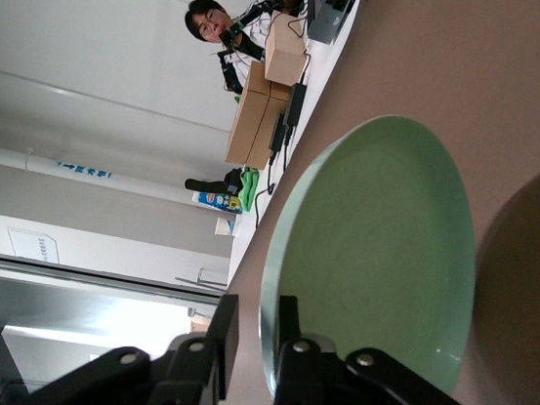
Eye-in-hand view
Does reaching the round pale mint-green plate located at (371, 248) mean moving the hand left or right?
right
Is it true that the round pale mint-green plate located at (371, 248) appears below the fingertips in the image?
no
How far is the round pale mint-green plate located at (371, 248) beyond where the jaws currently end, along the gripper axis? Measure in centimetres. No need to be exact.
about 4 centimetres
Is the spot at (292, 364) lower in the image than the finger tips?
yes
